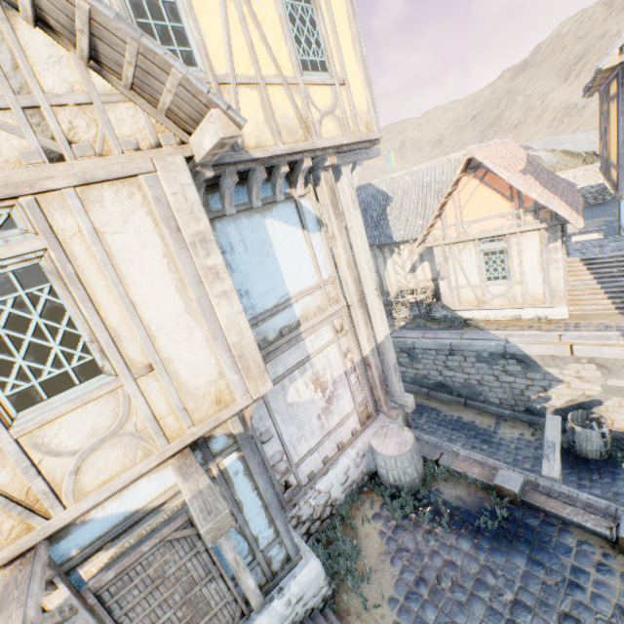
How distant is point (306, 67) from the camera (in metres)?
5.11

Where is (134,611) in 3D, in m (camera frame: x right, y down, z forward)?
(-2.04, 3.44, 3.58)

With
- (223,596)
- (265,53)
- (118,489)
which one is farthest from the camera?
(265,53)

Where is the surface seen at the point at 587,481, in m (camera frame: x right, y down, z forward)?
(7.87, 4.83, 8.91)

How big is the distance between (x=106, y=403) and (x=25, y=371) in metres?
0.72

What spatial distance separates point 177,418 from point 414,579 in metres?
4.83

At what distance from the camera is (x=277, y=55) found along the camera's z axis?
4742 mm

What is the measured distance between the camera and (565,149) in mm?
28156

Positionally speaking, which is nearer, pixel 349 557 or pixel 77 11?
pixel 77 11

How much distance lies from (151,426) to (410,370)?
11830mm

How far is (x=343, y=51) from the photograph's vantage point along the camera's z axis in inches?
222

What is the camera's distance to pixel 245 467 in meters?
4.33

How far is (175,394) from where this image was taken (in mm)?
3490

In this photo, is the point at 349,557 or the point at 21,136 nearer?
the point at 21,136

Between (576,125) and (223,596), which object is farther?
(576,125)

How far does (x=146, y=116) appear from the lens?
3332 millimetres

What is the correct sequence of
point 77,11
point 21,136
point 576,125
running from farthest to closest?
point 576,125 > point 21,136 > point 77,11

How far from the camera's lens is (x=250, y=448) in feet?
14.1

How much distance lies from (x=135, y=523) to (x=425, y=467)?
5.69 m

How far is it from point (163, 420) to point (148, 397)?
1.07 feet

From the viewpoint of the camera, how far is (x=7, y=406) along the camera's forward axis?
2.71 m

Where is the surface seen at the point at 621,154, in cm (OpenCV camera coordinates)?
(748, -381, 754)

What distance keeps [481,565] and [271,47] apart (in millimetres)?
8762
